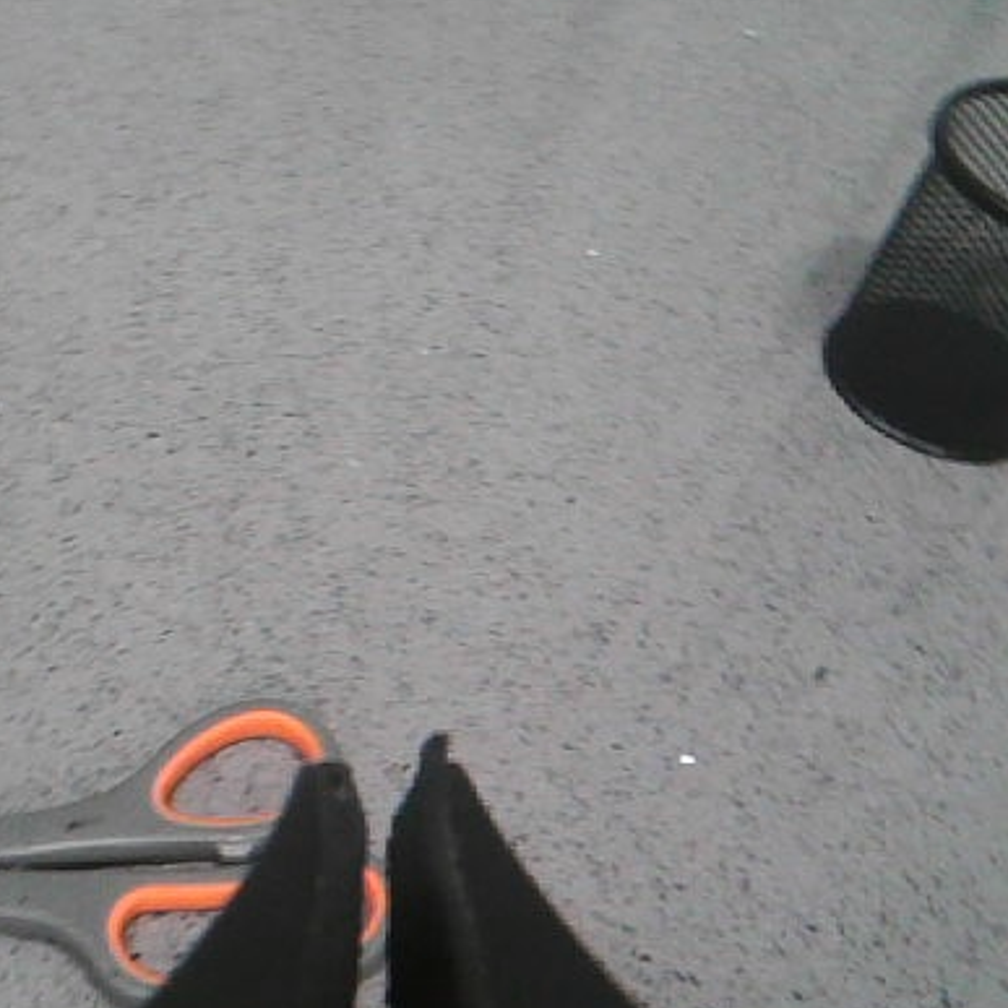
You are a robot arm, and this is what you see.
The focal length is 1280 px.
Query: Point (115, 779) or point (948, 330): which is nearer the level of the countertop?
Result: point (115, 779)
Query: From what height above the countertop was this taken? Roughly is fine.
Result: 12 inches
